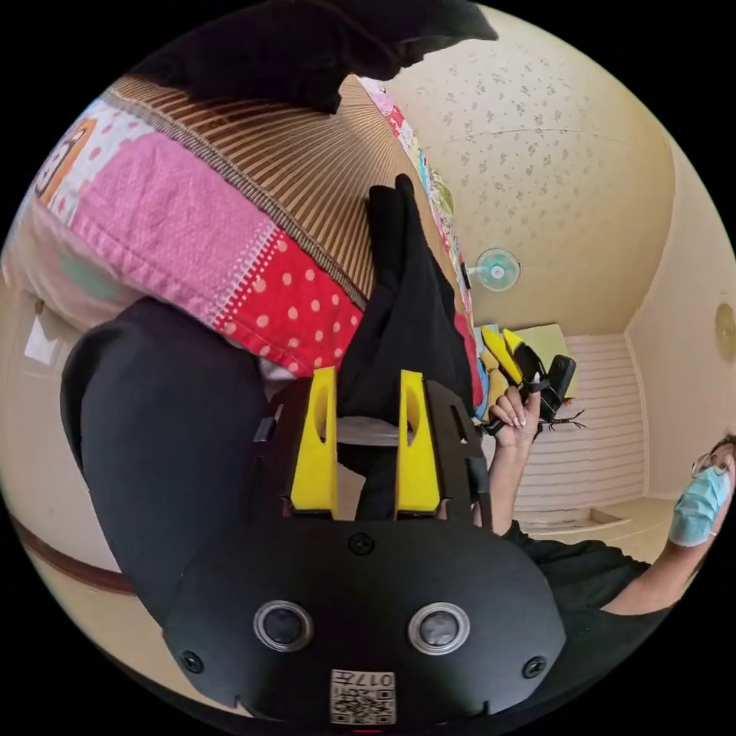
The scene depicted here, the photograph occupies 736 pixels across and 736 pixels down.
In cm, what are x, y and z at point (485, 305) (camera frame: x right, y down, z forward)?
(162.1, -101.4, 275.5)

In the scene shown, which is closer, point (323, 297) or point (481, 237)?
point (323, 297)

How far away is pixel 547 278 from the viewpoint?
2048 mm

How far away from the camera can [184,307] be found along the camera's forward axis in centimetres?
12.5

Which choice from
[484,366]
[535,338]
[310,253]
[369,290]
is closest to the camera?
[310,253]

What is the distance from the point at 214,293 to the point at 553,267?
318.2cm

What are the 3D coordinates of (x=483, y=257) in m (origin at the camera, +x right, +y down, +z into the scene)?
(1.160, -1.246, 1.888)

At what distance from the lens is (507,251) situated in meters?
1.723

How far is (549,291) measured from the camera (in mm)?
2213

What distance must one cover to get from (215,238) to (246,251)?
0.098 feet

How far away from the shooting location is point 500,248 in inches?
70.22

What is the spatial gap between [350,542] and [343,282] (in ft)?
0.801

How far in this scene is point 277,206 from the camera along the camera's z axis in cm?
15.5

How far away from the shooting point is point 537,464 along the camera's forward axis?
8.234 ft

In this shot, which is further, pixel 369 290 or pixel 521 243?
pixel 521 243

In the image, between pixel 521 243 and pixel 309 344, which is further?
pixel 521 243

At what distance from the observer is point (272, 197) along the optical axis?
149 millimetres

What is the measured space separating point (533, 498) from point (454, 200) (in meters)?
3.947

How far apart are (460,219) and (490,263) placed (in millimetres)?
551

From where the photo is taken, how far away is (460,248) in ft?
6.771

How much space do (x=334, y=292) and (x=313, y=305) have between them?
34 millimetres

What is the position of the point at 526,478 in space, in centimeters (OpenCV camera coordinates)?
(230.8, 153.6, 253.0)

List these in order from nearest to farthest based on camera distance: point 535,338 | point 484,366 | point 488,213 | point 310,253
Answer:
point 310,253, point 484,366, point 488,213, point 535,338
